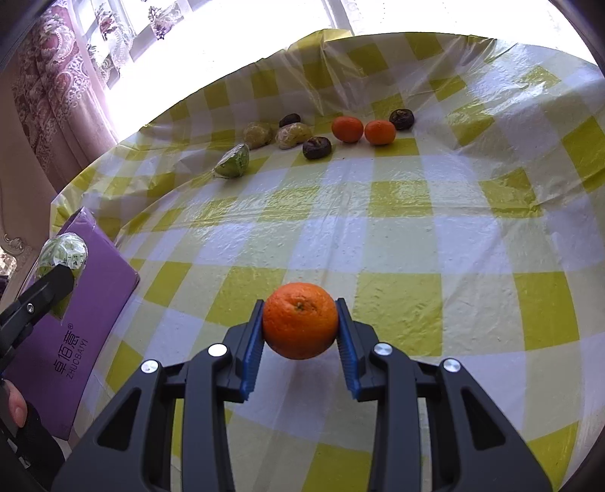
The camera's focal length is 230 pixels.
Q: What is the depth value of the point at 315,168?
A: Roughly 282 mm from the viewpoint.
Q: What's the z-distance of the point at 219,78 from the camera?
A: 367 mm, roughly.
Q: Distance from the point at 258,96 to the point at 219,78?
A: roughly 103 mm
Q: which one closer to camera, the point at 402,220 or the point at 235,85?
A: Going with the point at 402,220.
Q: Please report the distance between the lens and the point at 354,267.
A: I'd say 163 mm.
Q: ok so the point at 258,96 and the point at 480,119, which one is further away from the camera in this shot
A: The point at 258,96 is more distant.
Q: Please compute the straight-line distance between the point at 354,267 and the point at 235,85.
A: It's about 435 mm.
